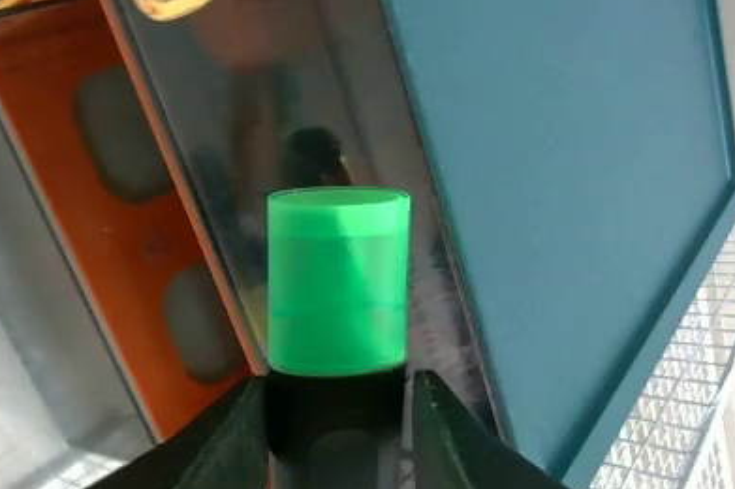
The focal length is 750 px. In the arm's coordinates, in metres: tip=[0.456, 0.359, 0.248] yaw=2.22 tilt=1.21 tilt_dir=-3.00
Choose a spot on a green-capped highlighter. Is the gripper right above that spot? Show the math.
Green-capped highlighter: pixel (339, 277)
Where the gripper would land: (340, 387)
Gap right in the picture ≈ -0.018 m
Gap up in the picture ≈ 0.020 m
Picture right, in the arm's axes = (cos(yaw), sin(yaw)) = (cos(2.22), sin(2.22)) = (-0.605, 0.797)
Picture up, in the arm's axes = (-sin(yaw), cos(yaw)) = (-0.797, -0.605)
Move = gap right × picture right + gap up × picture up = -0.018 × (-0.605, 0.797) + 0.020 × (-0.797, -0.605) = (-0.005, -0.026) m
Goal = tip + move = (0.456, 0.359) + (-0.005, -0.026) = (0.451, 0.333) m
Distance to move = √((-0.005)² + (-0.026)²) = 0.026 m
Lined up (within 0.02 m)? 0.026 ≥ 0.02, so no
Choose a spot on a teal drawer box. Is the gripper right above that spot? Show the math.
Teal drawer box: pixel (553, 79)
Where the gripper would land: (340, 387)
Gap right in the picture ≈ 0.062 m
Gap up in the picture ≈ 0.076 m
Picture right, in the arm's axes = (cos(yaw), sin(yaw)) = (cos(2.22), sin(2.22)) = (-0.605, 0.797)
Picture up, in the arm's axes = (-sin(yaw), cos(yaw)) = (-0.797, -0.605)
Move = gap right × picture right + gap up × picture up = 0.062 × (-0.605, 0.797) + 0.076 × (-0.797, -0.605) = (-0.098, 0.003) m
Goal = tip + move = (0.456, 0.359) + (-0.098, 0.003) = (0.358, 0.362) m
Distance to move = √((-0.098)² + 0.003²) = 0.098 m
Lined up (within 0.02 m)? 0.098 ≥ 0.02, so no
